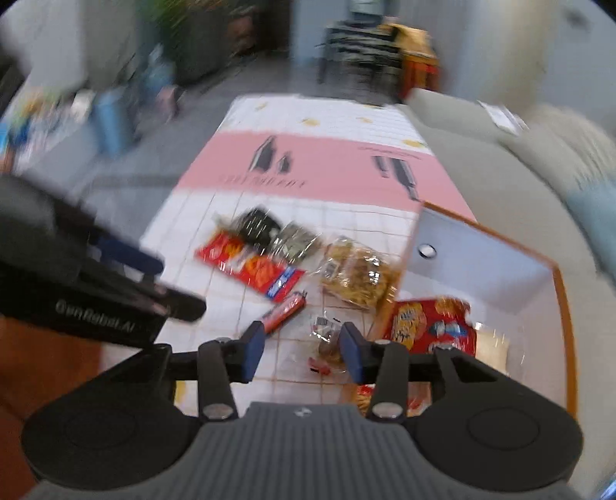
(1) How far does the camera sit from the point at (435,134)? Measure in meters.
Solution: Approximately 0.840 m
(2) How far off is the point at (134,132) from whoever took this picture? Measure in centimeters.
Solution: Approximately 150.1 cm
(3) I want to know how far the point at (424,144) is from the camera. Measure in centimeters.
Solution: Approximately 75.0 cm
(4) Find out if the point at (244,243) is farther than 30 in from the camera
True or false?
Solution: False
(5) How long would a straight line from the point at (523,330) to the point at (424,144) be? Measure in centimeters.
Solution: Approximately 62.5 cm
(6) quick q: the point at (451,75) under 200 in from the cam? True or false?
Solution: True
